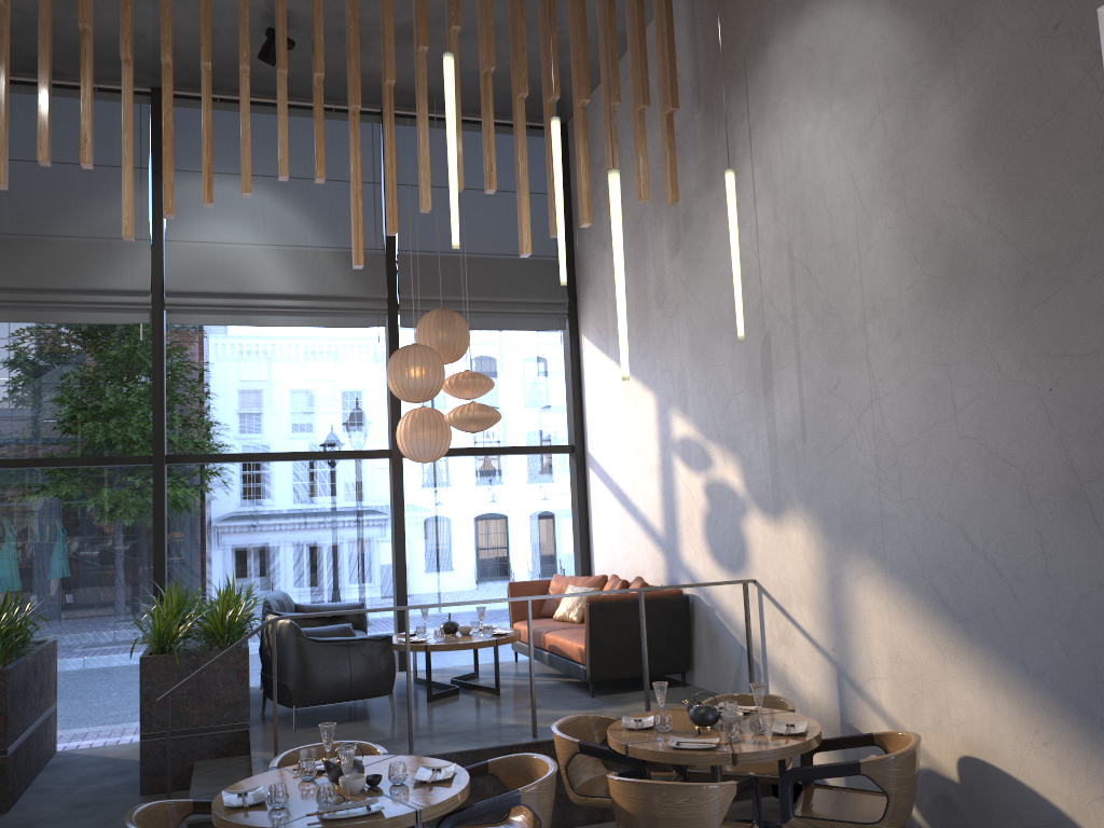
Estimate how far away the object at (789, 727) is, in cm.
479.5
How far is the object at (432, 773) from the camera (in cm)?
426.1
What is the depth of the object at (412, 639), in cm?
741.2
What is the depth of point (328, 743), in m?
4.376
